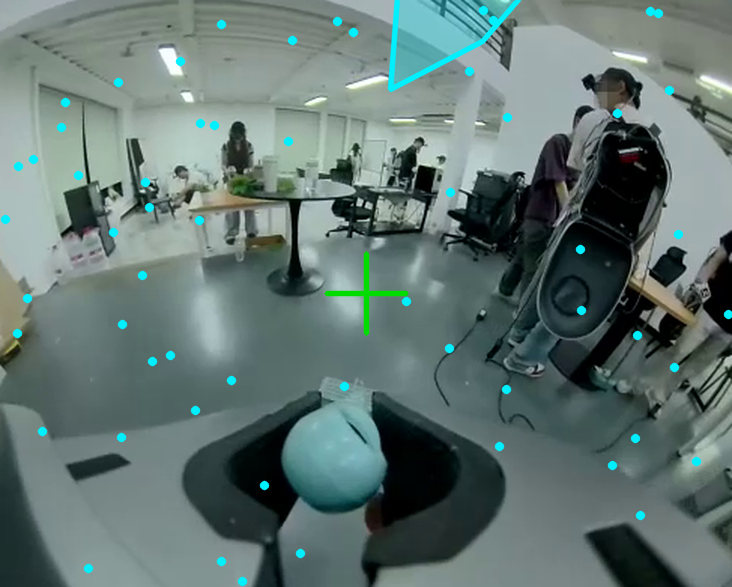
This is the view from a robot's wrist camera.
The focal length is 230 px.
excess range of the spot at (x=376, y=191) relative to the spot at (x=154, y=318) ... 133 cm
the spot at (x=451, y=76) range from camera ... 266 cm
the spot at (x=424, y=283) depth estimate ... 199 cm
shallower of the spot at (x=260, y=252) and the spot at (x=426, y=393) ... The spot at (x=426, y=393)
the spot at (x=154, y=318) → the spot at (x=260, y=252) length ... 116 cm
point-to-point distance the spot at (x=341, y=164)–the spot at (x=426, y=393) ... 300 cm
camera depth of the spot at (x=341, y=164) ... 289 cm
